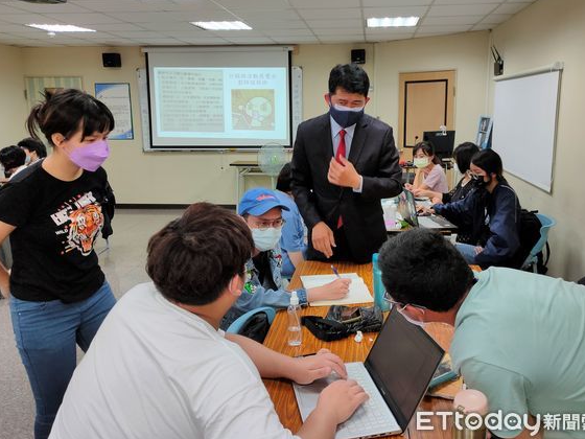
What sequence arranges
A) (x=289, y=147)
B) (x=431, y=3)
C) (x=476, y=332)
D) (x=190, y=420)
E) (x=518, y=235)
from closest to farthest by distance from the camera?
1. (x=190, y=420)
2. (x=476, y=332)
3. (x=518, y=235)
4. (x=431, y=3)
5. (x=289, y=147)

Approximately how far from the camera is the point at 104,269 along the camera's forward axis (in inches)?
195

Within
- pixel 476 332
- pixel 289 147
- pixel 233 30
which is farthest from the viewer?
pixel 289 147

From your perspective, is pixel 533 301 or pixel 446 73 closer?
pixel 533 301

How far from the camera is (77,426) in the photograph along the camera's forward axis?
35.6 inches

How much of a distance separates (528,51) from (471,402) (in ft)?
16.7

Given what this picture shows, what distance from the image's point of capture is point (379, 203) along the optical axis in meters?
2.13

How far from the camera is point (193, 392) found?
0.83 meters

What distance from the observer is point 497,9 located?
5.03 metres

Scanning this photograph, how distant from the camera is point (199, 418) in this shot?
84cm

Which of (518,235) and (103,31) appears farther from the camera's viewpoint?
(103,31)

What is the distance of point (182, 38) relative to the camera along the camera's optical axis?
22.0 ft

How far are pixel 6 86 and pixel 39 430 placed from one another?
736 centimetres

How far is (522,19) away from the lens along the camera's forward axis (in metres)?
4.99

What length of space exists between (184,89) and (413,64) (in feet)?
11.6

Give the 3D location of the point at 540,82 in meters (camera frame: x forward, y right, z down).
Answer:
(4.41, 2.31, -1.28)

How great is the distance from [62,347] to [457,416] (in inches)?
58.3

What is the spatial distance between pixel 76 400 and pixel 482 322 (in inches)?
33.8

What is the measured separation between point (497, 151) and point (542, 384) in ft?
17.3

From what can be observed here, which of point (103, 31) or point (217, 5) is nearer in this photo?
point (217, 5)

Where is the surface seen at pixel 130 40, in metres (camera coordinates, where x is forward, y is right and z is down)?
(6.92, -2.37, -2.61)

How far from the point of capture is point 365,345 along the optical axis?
1.50 metres

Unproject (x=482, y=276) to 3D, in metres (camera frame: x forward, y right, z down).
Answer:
(1.19, 0.48, 0.14)
